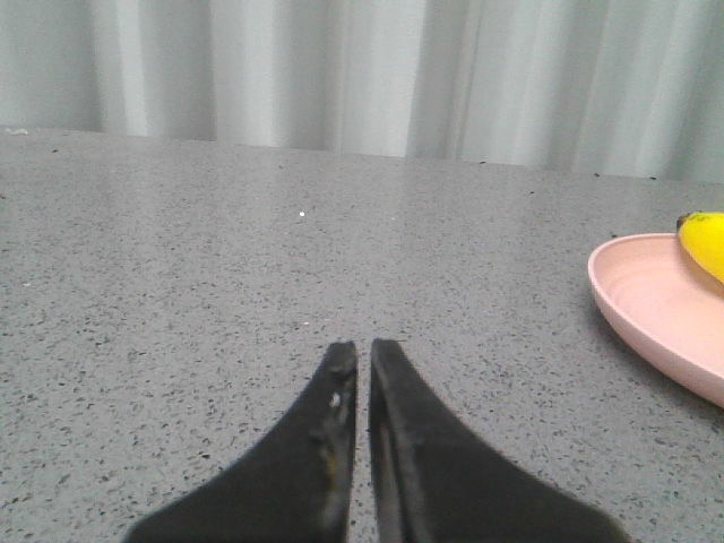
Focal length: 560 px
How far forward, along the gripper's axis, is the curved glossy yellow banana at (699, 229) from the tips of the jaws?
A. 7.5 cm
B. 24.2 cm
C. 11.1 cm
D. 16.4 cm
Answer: B
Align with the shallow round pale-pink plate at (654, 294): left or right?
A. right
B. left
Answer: A
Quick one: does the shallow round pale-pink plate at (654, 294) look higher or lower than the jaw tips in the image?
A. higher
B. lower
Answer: A
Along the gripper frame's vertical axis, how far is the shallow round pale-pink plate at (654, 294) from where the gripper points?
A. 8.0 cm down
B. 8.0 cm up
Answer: A
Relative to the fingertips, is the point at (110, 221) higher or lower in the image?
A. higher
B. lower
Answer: A
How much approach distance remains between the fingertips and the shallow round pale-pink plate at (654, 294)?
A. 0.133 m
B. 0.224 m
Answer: B
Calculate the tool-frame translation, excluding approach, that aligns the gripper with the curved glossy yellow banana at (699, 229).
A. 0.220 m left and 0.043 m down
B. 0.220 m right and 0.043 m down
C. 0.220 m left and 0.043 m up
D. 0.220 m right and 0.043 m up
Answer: B
